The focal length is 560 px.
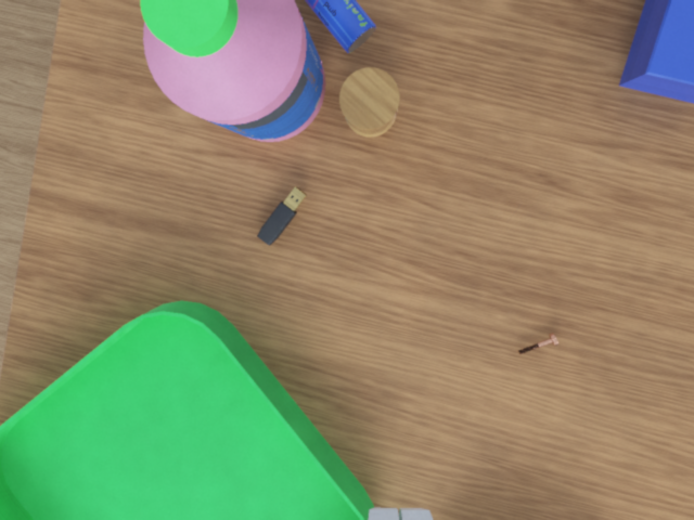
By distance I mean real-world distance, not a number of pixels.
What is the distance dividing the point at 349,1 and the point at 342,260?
0.144 meters

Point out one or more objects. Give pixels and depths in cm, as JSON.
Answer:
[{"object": "plug", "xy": [281, 217], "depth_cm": 32.8}, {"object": "bolt", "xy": [540, 343], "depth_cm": 33.4}, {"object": "block", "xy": [690, 48], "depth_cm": 28.3}, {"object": "bottle", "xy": [236, 63], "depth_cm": 20.9}, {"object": "tray", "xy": [164, 437], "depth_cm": 35.7}, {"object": "cylinder", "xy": [370, 101], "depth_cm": 28.5}]

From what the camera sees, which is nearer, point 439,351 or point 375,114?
point 375,114

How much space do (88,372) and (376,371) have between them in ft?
0.605

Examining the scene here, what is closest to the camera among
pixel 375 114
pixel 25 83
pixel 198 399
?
pixel 375 114

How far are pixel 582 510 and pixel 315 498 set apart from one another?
0.164 metres

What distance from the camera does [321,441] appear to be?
34.6 centimetres

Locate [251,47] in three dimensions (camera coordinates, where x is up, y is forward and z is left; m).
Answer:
(0.079, 0.208, 0.036)

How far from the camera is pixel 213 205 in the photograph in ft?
1.115

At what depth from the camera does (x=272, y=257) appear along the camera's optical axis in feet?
1.121

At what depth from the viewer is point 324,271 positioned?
341 mm

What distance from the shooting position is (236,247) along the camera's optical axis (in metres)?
0.342

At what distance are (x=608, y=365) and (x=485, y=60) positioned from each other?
19.2 centimetres

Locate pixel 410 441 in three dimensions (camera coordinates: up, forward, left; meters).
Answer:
(-0.113, 0.351, -0.039)

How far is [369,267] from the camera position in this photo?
1.113ft

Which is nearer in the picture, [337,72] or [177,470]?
[337,72]

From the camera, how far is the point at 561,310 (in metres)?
0.336

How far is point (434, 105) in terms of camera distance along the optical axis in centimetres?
32.6
